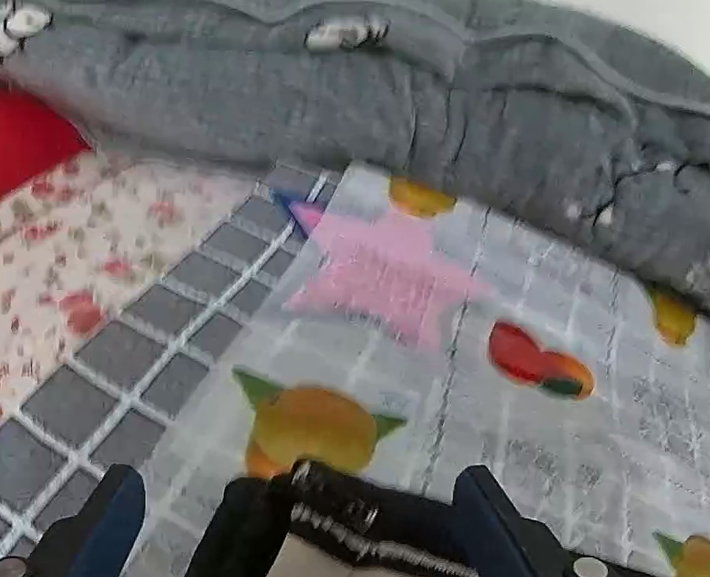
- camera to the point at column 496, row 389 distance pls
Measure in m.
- 0.265 metres
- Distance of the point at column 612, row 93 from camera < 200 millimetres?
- No
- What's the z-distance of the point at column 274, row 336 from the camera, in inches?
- 9.9 inches
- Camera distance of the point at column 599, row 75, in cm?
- 35.9 centimetres
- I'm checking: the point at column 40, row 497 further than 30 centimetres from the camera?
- No
